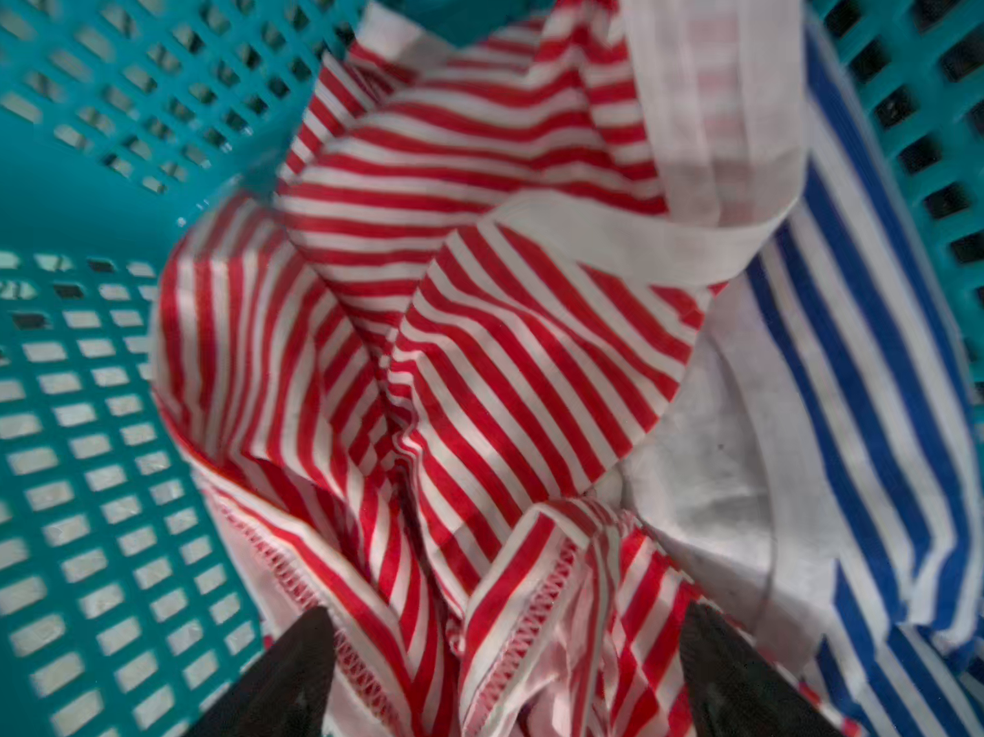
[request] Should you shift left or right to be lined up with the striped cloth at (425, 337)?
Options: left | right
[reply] left
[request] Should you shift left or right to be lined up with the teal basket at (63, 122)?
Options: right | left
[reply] left
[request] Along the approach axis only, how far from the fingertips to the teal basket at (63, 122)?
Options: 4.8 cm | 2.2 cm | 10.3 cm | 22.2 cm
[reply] 10.3 cm
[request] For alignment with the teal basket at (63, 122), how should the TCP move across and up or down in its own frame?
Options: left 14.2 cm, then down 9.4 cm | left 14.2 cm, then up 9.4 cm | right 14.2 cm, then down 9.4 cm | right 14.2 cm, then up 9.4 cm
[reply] left 14.2 cm, then up 9.4 cm
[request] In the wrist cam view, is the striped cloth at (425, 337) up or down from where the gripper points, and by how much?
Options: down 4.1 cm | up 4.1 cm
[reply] up 4.1 cm
